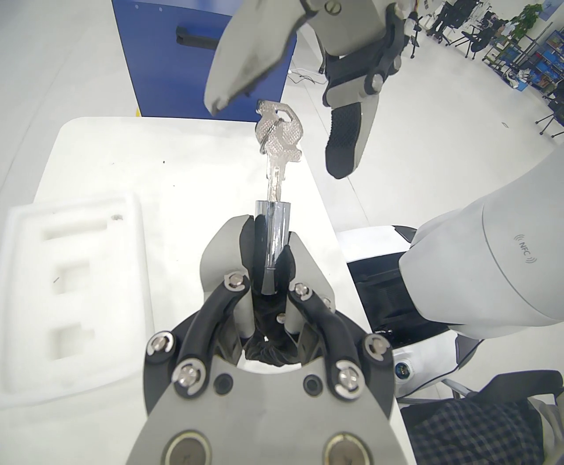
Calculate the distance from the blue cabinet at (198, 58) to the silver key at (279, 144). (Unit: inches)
22
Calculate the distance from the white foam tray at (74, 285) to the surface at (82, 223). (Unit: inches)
4
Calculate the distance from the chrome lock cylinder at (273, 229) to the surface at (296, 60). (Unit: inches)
115
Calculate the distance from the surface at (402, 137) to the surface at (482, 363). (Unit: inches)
76
